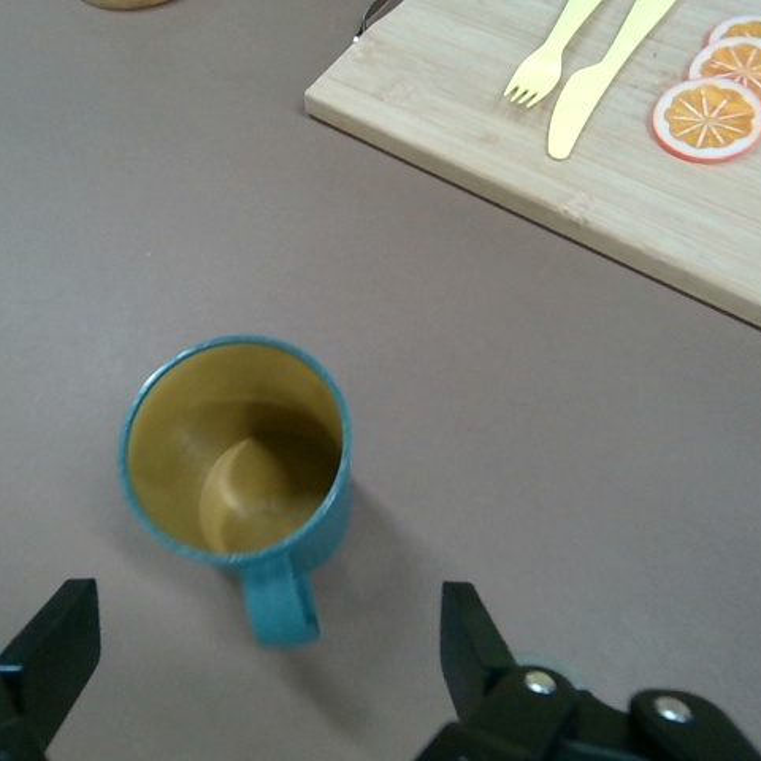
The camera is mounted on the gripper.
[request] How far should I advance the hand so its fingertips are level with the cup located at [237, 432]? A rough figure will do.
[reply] ~0.14 m
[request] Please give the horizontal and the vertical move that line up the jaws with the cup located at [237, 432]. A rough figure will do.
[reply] Left by 0.02 m and up by 0.03 m
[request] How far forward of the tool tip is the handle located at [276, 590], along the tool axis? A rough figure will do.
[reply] ~0.04 m
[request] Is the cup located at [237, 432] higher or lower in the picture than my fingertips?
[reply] Higher
